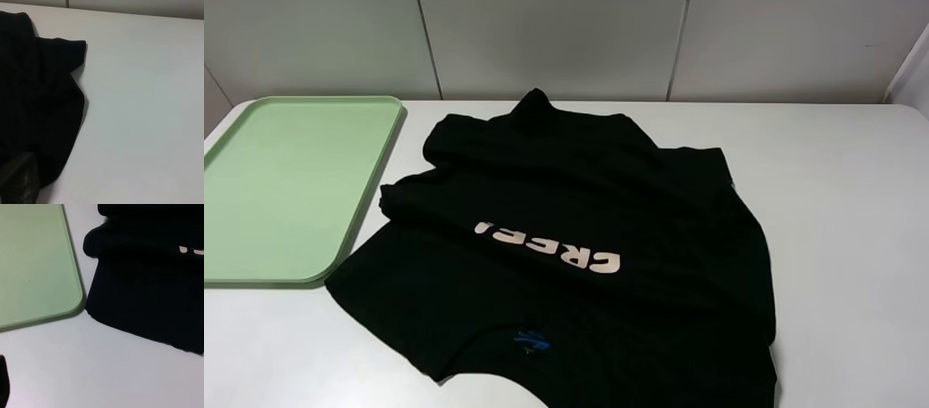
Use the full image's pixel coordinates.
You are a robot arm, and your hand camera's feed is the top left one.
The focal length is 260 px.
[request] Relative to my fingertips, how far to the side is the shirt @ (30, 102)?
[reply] 0.153 m left.
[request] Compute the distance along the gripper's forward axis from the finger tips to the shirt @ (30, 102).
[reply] Approximately 0.296 m.
